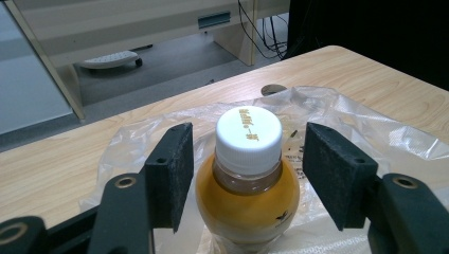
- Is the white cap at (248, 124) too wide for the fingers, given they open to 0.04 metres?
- Nope
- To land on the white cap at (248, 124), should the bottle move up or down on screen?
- Up
